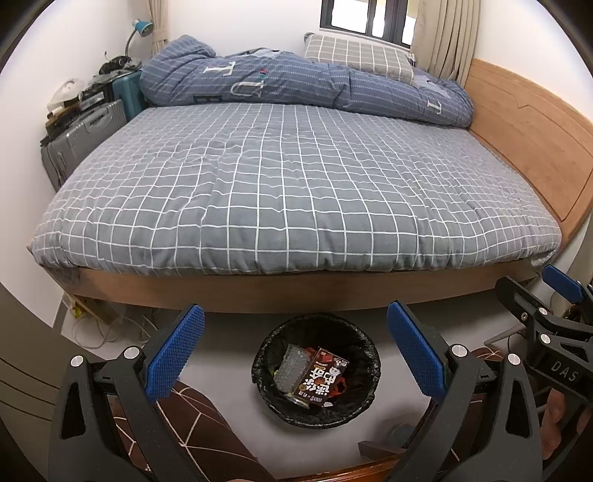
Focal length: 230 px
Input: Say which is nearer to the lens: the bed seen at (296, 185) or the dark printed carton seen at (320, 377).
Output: That would be the bed.
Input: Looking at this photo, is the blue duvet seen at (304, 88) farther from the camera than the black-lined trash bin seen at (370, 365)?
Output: yep
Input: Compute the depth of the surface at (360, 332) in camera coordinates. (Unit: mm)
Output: I'd say 508 mm.
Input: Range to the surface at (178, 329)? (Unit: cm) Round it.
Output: 8 cm from the camera.
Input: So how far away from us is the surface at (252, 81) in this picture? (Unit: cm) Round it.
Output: It's roughly 83 cm from the lens.
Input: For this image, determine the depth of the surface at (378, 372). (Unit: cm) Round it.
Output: Roughly 44 cm from the viewpoint.
